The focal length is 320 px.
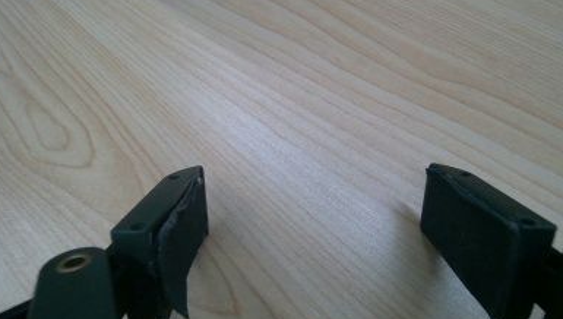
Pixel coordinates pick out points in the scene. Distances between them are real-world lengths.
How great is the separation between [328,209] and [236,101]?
0.058 m

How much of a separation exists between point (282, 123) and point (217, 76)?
38mm

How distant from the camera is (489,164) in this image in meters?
0.114

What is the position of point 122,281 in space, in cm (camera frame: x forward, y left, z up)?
(6.1, 3.1, -2.3)

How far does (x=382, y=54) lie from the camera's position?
0.469 feet

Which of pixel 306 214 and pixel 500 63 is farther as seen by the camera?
pixel 500 63

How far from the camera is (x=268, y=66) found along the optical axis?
0.140 meters

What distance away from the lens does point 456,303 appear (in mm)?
92

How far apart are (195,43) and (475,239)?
13.6cm

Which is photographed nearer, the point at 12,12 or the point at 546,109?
the point at 546,109

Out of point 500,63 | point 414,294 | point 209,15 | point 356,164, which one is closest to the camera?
point 414,294

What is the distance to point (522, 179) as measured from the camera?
0.111 metres

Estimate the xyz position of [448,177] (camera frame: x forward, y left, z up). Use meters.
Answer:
(0.078, -0.042, -0.005)

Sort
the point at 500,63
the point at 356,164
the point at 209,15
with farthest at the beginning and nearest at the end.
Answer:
the point at 209,15 > the point at 500,63 > the point at 356,164

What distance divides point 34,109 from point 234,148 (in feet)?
0.279

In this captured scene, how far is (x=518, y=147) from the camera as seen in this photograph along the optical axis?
0.117 meters

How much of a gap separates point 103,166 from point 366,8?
0.141 metres

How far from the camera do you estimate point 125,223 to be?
0.063 meters

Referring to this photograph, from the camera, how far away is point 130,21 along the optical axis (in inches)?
6.22

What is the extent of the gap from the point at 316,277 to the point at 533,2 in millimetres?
179

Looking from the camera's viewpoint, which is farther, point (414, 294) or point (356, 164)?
point (356, 164)

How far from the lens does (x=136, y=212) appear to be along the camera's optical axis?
2.64 inches

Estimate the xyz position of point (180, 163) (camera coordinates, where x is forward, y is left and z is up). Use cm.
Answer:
(11.7, 3.7, -0.1)
